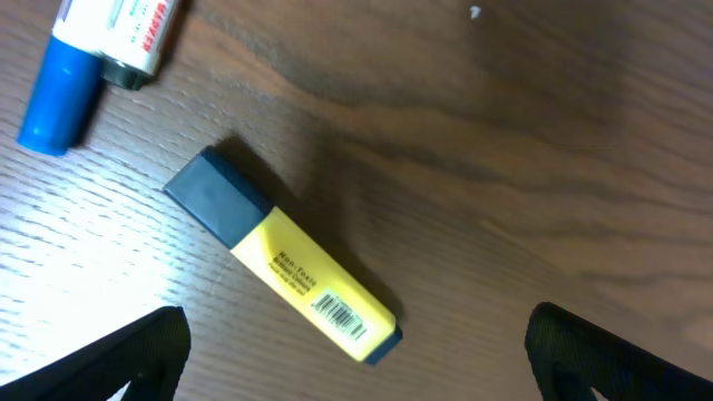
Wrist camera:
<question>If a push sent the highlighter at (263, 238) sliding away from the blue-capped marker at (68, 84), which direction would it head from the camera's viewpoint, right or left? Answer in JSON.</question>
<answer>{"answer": "right"}</answer>
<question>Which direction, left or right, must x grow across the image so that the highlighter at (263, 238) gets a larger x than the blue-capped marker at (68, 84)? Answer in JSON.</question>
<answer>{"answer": "right"}</answer>
